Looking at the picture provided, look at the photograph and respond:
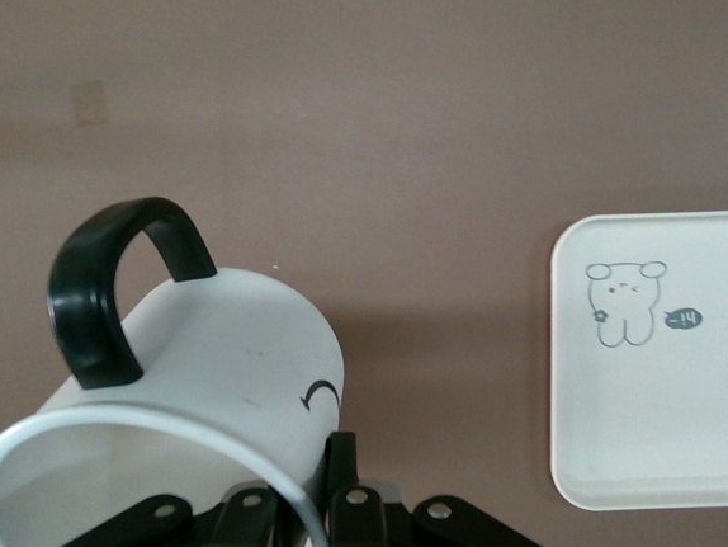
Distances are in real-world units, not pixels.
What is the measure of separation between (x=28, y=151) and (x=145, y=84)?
97mm

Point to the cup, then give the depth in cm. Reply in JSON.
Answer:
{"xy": [199, 383], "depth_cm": 11.9}

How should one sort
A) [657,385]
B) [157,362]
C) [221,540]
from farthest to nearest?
[657,385], [157,362], [221,540]

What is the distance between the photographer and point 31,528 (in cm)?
13.5

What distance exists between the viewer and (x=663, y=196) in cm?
35.8

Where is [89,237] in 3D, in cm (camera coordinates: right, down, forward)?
(-6.4, -0.8, 11.3)

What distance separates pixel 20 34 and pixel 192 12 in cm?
12.1

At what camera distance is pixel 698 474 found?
0.374 meters

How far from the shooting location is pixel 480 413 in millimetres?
367

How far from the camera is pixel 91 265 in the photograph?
0.109m

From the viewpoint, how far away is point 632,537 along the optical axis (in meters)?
0.377

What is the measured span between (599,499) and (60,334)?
39.1 centimetres

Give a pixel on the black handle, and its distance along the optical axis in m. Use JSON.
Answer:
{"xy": [107, 288], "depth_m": 0.109}

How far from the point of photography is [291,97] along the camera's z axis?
34.5cm

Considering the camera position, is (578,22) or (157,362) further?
(578,22)

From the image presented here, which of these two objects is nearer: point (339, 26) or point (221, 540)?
point (221, 540)

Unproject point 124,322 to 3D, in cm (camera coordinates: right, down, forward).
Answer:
(-7.3, 1.5, 14.8)

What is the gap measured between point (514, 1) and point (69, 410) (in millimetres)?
366

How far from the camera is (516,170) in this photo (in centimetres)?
35.4
